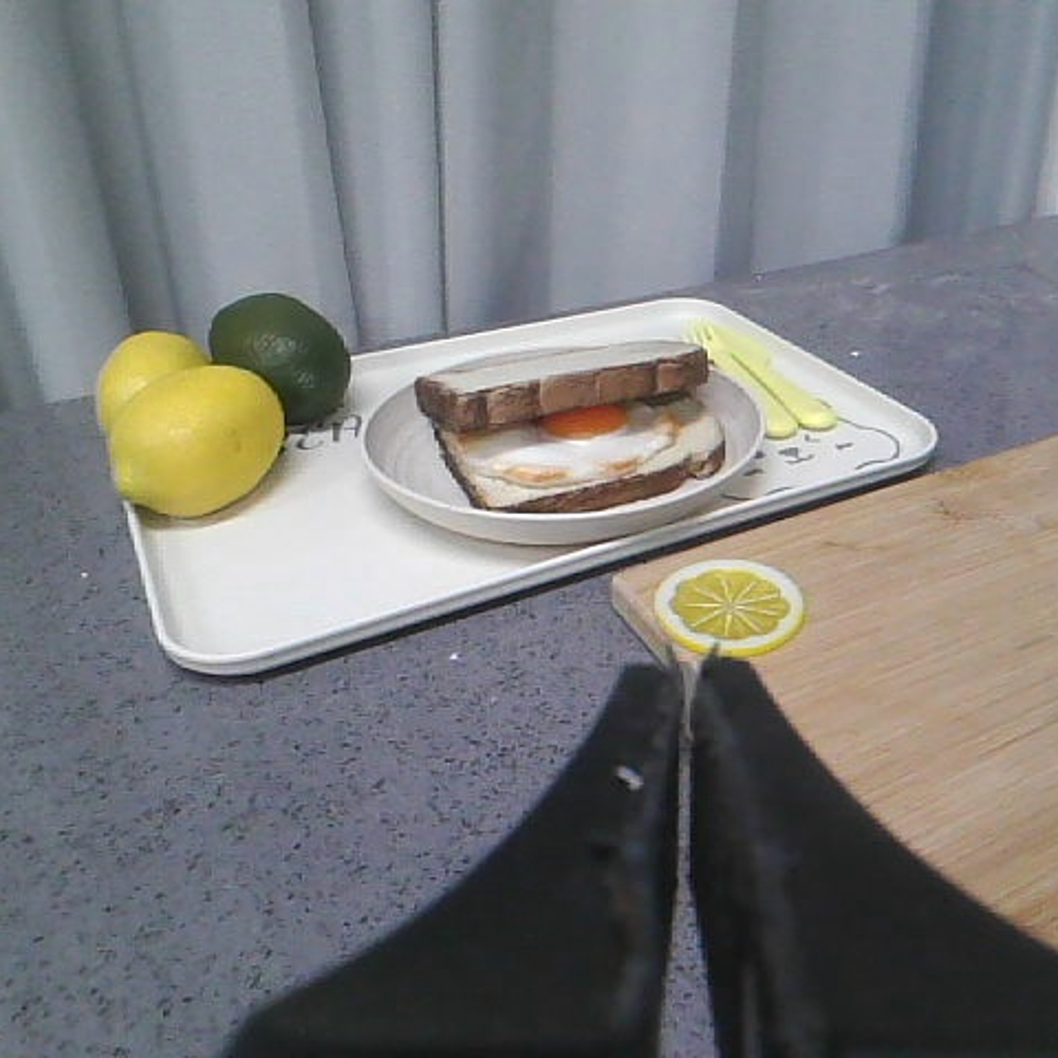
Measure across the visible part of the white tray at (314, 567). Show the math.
Real size ≈ 38.4 cm
Edge pixels: (139, 566), (815, 358)
Apparent size = sqrt((815 - 139)^2 + (566 - 358)^2) = 707 px
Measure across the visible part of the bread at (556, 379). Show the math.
Real size ≈ 14.6 cm
Edge pixels: (420, 406), (703, 351)
Apparent size = sqrt((703 - 420)^2 + (406 - 351)^2) = 288 px
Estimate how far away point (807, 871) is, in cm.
7.5
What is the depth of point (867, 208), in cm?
88.9
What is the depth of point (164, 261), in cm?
66.5
